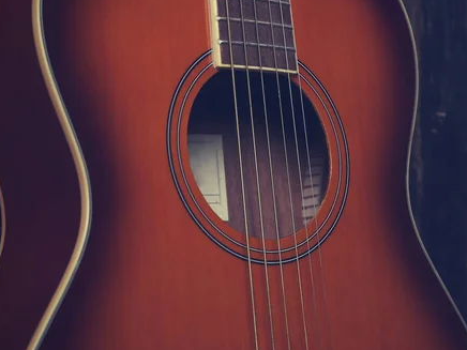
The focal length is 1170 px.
The estimated distance from the guitar soundhole located at (258,152) to the fret wire located at (256,44) is 7.5 cm.
Measured point to point, point (5,315) and point (0,11) are 16.7 cm apart.
The distance of point (119,72) from point (42,241) is about 9.8 cm.
The fret wire located at (256,44) sits 67.5 cm from the camera.
The guitar soundhole appears at a camera distance of 71.8 cm.
The depth of point (42,241) is 61.3 cm.
